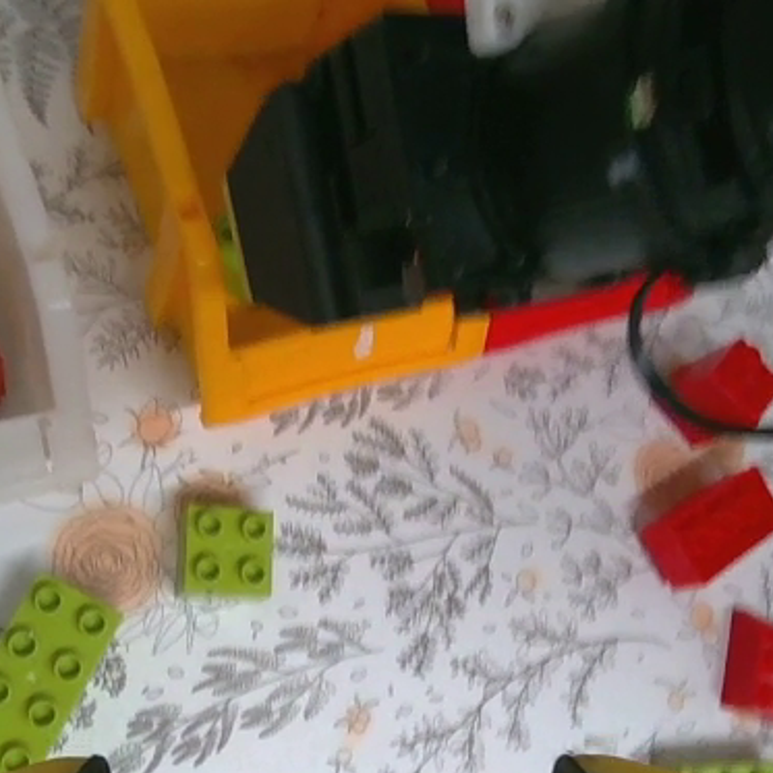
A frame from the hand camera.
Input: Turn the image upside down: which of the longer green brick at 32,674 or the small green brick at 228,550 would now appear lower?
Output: the small green brick
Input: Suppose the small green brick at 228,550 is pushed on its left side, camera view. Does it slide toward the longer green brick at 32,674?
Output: no
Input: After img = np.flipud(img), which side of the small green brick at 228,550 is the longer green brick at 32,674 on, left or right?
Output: left
